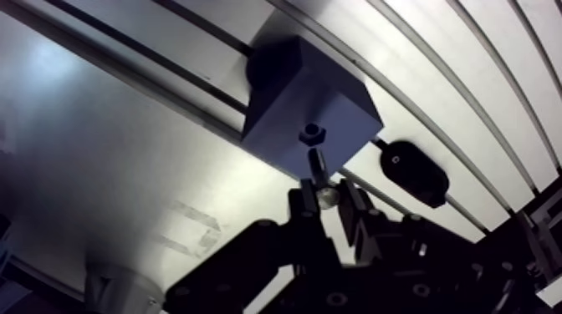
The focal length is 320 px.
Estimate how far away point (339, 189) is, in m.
0.168
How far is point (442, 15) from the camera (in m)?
0.223
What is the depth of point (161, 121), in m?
0.292
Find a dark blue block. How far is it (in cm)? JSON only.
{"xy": [307, 92], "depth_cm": 20.5}
